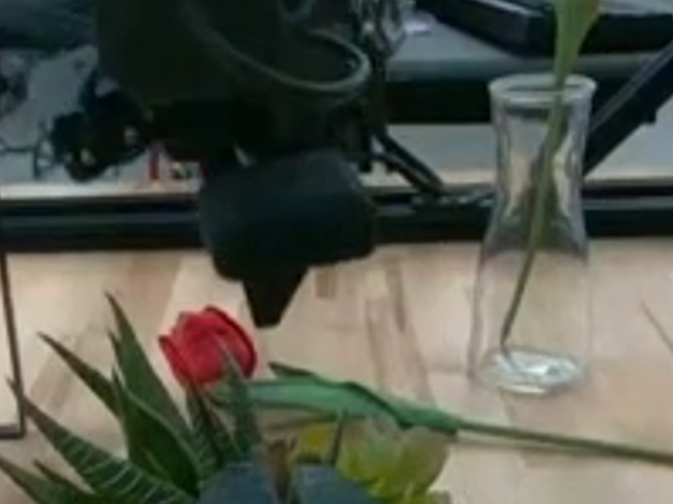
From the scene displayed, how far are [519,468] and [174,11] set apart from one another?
26.8cm

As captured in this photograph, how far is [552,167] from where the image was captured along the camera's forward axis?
1.728 ft

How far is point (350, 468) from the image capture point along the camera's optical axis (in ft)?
1.026

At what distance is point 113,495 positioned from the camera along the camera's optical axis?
0.291m

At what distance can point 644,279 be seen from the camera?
2.336 ft

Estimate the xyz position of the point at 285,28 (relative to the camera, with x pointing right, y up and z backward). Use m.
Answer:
(-0.017, 0.068, -0.342)

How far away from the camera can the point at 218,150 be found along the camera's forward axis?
0.395m

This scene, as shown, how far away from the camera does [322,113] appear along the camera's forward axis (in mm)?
381

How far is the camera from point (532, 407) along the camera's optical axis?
55.3 cm

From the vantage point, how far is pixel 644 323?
2.130 ft

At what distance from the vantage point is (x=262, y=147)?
395 mm

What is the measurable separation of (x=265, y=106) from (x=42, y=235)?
0.482 m

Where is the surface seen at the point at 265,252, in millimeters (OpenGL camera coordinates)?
(-27, 0, -394)

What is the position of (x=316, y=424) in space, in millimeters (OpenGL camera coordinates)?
(-7, -53, -336)
